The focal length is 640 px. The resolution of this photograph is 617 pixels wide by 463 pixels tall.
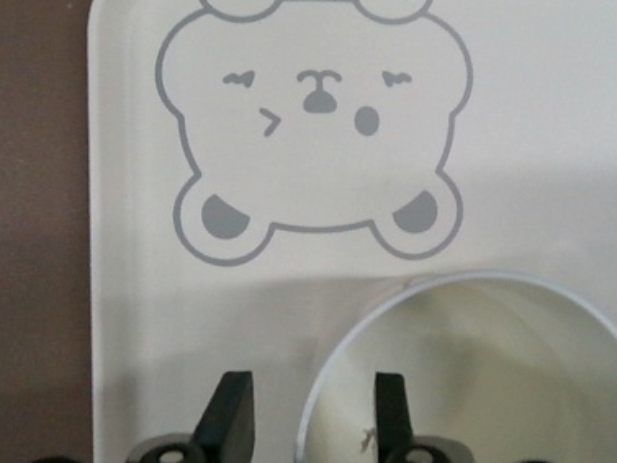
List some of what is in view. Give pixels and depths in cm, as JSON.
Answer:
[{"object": "white cup", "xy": [509, 400], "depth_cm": 19.9}, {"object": "cream bear tray", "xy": [558, 120], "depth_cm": 21.2}]

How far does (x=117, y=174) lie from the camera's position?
20.1cm

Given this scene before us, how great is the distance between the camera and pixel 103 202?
0.198 m

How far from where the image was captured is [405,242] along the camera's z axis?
21.0 cm

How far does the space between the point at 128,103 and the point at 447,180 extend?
0.107m

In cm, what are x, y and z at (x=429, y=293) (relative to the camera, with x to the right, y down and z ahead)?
(3.9, 2.0, 20.6)

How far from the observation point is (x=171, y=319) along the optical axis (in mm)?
206

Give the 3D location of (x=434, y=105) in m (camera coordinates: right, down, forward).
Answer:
(0.043, -0.043, 0.210)

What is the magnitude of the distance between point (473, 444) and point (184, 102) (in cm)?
14.4

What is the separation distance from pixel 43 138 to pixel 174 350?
0.079 metres

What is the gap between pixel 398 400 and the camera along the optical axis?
0.147 metres

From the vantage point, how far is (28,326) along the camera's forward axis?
206mm

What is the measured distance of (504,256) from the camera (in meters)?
0.213

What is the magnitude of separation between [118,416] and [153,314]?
32 mm

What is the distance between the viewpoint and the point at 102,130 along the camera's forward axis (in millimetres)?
198
